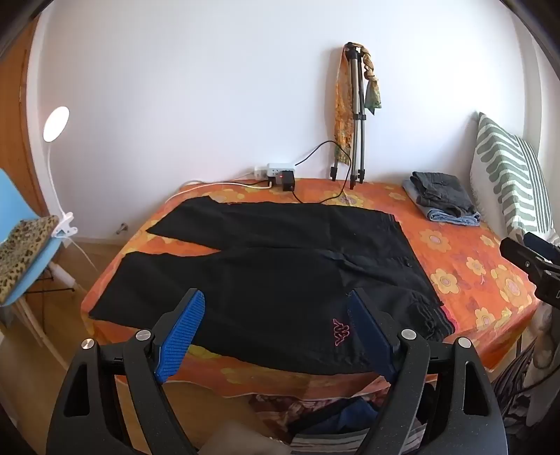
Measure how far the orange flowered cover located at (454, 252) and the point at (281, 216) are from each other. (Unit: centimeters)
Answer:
46.0 centimeters
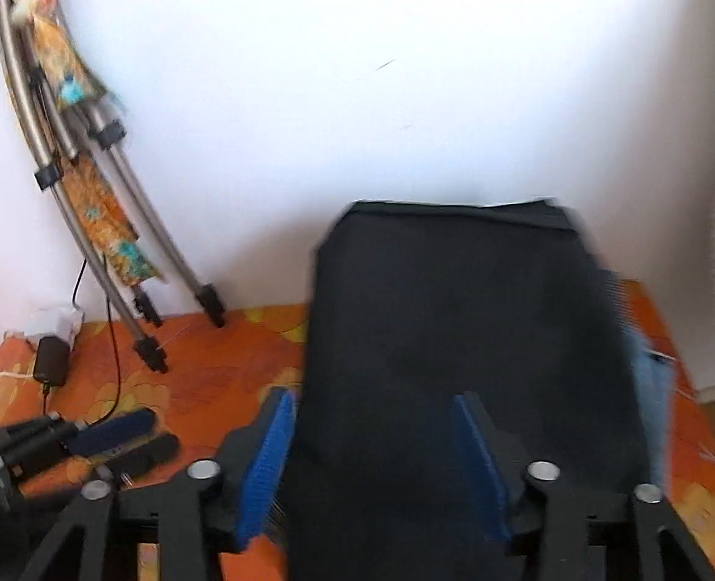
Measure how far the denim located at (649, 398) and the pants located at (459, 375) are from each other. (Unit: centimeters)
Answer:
17.2 centimeters
